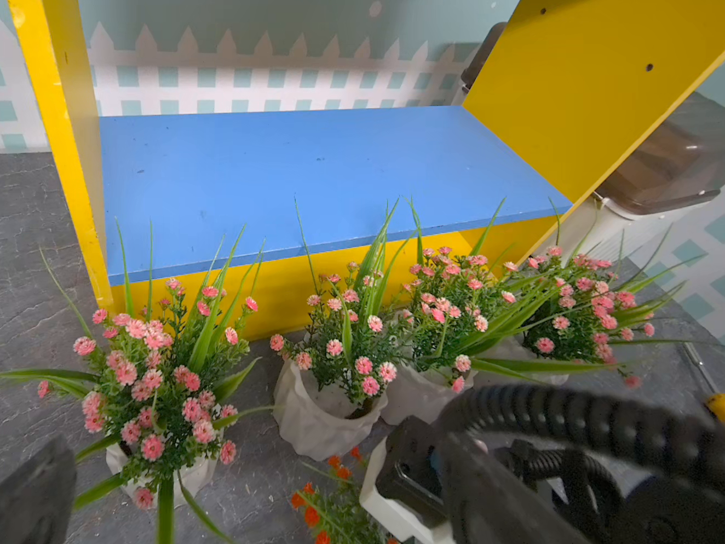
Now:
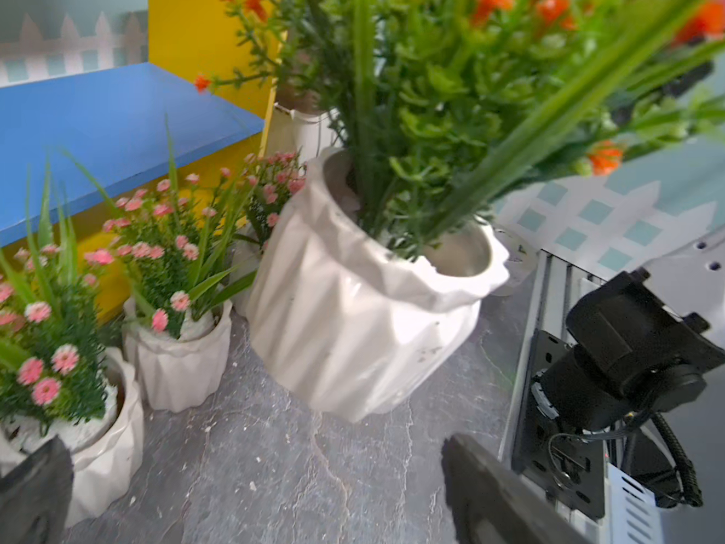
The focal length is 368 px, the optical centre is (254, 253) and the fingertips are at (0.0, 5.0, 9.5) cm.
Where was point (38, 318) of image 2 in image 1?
[374, 328]
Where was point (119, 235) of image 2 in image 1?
[420, 279]
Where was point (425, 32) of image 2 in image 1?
out of view
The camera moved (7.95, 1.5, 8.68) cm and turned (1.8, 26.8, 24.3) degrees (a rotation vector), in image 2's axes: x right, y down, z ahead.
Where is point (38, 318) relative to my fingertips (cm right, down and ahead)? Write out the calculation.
Same point in image 1: (374, 328)
Lens distortion: small
With the camera's turn undone = (374, 328) rotated by (-1.8, -26.8, -24.3) degrees = (224, 317)
Parallax in x = 224 - 38 = 186 px
Pixels from centre = 224 - 254 = -30 px
Depth = (focal length × move right - pixels from centre × move ahead) / parallax = (368 × 7.95 - (-30) × 8.68) / 186 = (2925.6 - (-260.4)) / 186 = 3186 / 186 = 17.1 cm
Right of the camera ≈ -10.0 cm
Down from the camera ≈ 2.8 cm
Offset = (right, down, depth) - fingertips = (-10.0, 2.8, 17.1) - (0.0, 5.0, 9.5) = (-10.0, -2.2, 7.6) cm
Between the fingers? no
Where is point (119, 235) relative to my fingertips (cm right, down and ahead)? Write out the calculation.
Same point in image 1: (420, 279)
Lens distortion: small
With the camera's turn undone = (420, 279) rotated by (-1.8, -26.8, -24.3) degrees = (241, 258)
Parallax in x = 241 - 119 = 122 px
Pixels from centre = 241 - 254 = -13 px
Depth = (focal length × move right - pixels from centre × move ahead) / parallax = (368 × 7.95 - (-13) × 8.68) / 122 = (2925.6 - (-112.84)) / 122 = 3038.44 / 122 = 24.9 cm
Right of the camera = (x - centre x) × depth / focal length = (119 - 254) × 24.9 / 368 = -9.1 cm
Down from the camera = (y - centre y) × depth / focal length = (235 - 253) × 24.9 / 368 = -1.2 cm
Offset = (right, down, depth) - fingertips = (-9.1, -1.2, 24.9) - (0.0, 5.0, 9.5) = (-9.1, -6.2, 15.4) cm
Between the fingers? no
